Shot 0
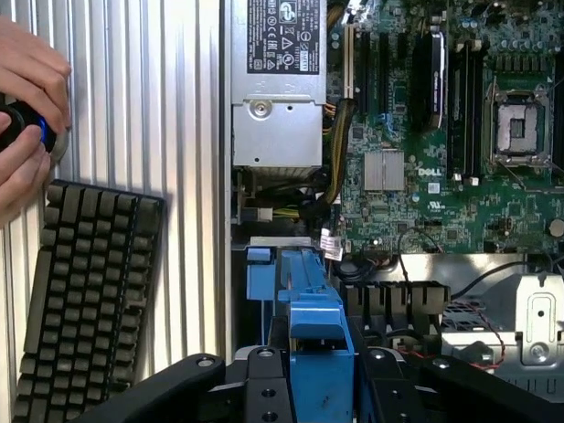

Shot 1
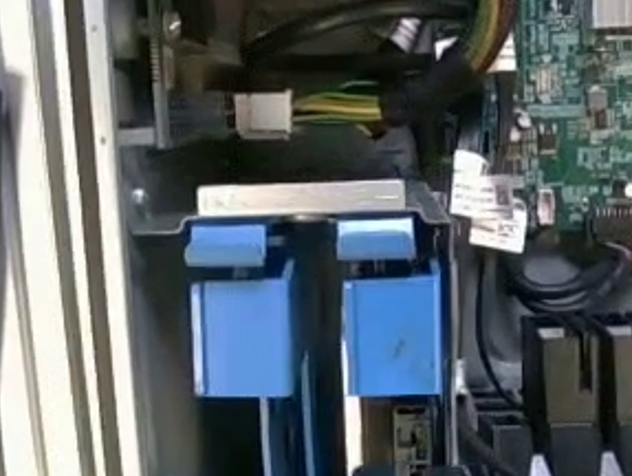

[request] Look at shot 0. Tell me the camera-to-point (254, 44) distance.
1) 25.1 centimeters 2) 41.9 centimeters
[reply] 1
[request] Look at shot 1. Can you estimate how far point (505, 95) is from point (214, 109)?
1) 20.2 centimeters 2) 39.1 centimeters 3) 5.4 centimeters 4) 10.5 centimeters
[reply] 4
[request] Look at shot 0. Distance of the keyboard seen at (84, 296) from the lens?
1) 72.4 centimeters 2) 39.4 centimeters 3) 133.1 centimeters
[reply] 2
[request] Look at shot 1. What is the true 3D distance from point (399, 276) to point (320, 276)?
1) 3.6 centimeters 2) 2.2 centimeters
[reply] 1
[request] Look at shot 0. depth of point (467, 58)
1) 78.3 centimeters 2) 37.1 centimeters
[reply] 2
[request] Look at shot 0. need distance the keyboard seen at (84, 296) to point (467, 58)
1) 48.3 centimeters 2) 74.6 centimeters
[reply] 1
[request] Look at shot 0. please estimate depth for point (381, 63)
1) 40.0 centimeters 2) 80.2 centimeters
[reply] 1
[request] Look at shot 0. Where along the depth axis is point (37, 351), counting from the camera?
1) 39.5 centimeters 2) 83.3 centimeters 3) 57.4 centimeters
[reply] 1
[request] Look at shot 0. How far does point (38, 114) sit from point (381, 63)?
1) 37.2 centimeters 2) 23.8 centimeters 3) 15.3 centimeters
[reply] 1
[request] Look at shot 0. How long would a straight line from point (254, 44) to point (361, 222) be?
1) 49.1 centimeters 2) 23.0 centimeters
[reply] 2
